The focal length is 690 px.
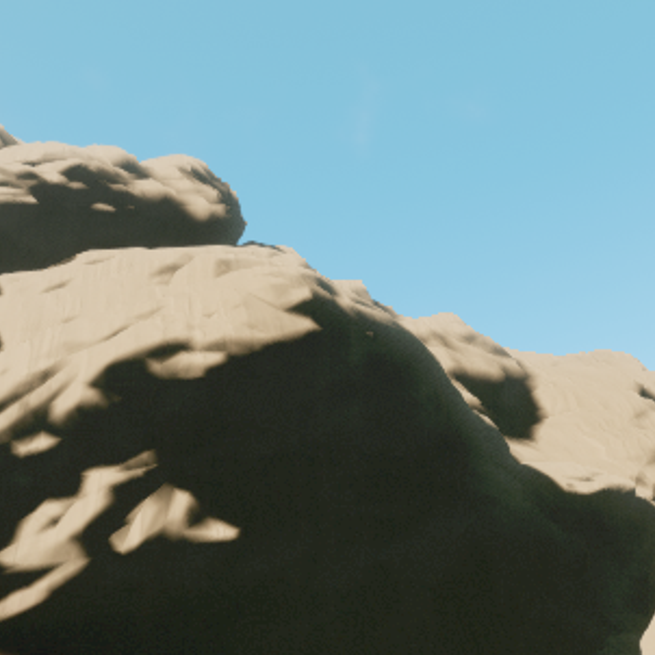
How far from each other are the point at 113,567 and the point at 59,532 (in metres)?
3.09

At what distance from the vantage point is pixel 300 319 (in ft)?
148

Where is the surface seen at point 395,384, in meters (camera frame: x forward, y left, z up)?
(49.77, -4.75, -3.59)

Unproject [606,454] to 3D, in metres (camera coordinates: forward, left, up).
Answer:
(73.61, -28.32, -12.20)

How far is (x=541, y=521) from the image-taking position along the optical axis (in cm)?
5427

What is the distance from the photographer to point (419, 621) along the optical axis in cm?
4395

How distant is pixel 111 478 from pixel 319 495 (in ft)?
38.9

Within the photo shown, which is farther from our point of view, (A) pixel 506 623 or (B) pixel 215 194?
(B) pixel 215 194

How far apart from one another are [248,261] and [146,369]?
534 inches

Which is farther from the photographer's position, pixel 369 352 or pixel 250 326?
pixel 369 352

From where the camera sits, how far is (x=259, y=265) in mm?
50147

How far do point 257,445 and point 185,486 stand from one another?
5.32 meters

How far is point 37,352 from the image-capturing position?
40503 millimetres

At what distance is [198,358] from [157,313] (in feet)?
19.5

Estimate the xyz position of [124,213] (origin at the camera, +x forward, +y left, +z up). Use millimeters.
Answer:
(63192, 18682, 10790)

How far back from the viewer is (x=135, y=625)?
3532 centimetres

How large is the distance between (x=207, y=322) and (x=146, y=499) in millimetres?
10761

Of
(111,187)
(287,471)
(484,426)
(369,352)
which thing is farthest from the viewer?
(111,187)

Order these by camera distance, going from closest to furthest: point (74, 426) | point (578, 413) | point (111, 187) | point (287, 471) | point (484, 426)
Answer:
point (74, 426) → point (287, 471) → point (484, 426) → point (111, 187) → point (578, 413)

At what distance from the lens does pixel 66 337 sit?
135ft

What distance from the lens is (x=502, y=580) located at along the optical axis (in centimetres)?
5012

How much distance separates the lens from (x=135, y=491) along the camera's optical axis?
123 feet
